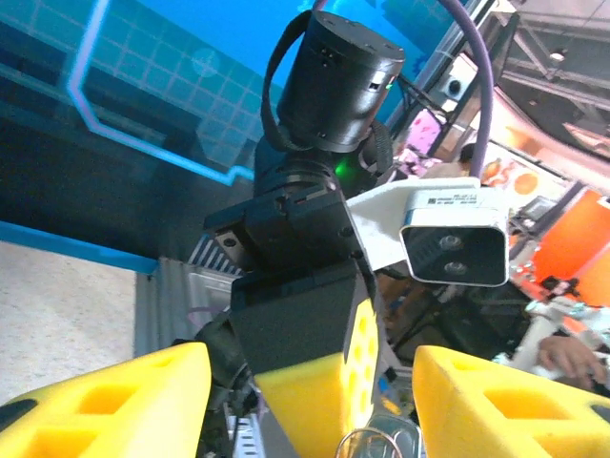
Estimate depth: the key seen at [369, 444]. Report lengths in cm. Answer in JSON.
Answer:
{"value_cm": 13.1}
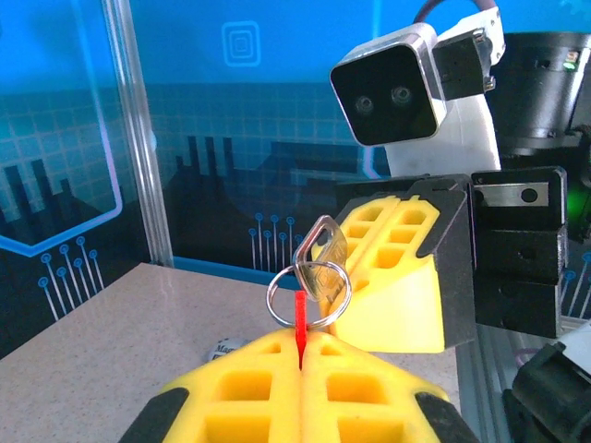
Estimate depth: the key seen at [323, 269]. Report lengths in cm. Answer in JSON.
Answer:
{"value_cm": 11.1}
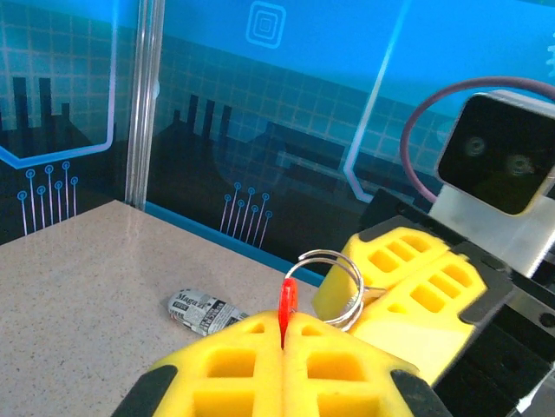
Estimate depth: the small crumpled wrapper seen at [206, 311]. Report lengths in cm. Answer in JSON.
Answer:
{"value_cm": 53.7}
